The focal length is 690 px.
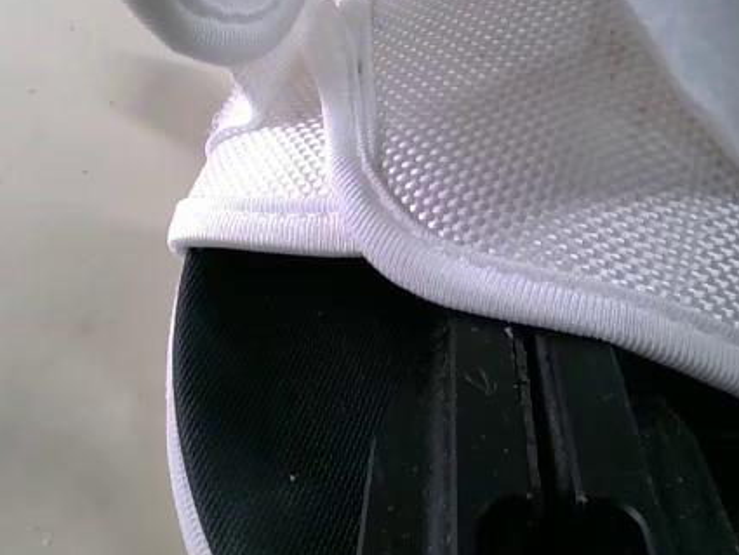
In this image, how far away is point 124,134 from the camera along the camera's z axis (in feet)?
0.45

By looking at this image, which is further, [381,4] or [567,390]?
[381,4]

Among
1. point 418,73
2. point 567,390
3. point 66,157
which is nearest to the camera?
point 567,390

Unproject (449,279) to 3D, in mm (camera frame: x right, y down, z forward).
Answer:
(9, 0, 75)

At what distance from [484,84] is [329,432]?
4.9 centimetres

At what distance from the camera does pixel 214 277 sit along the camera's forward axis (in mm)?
100

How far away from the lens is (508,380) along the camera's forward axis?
64 mm

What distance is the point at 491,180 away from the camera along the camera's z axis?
0.08 m

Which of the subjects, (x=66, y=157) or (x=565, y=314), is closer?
(x=565, y=314)

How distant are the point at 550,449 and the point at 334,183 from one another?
4.4cm

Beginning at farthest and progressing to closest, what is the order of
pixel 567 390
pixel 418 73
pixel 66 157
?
pixel 66 157, pixel 418 73, pixel 567 390

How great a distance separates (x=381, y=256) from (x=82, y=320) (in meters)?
0.06

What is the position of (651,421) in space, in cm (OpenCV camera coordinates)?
(2.7, 1.4, 6.2)

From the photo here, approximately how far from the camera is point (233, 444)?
9.1cm

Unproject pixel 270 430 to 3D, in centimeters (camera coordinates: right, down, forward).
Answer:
(-1.3, 2.0, 9.2)

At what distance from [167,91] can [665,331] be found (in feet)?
0.38

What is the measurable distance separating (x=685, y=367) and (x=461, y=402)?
2.6 centimetres

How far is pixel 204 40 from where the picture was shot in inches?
3.03

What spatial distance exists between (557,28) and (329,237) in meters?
0.04

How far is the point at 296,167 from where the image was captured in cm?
9.4

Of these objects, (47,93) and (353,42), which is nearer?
(353,42)

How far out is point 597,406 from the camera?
61 mm

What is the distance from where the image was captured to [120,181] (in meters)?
0.13
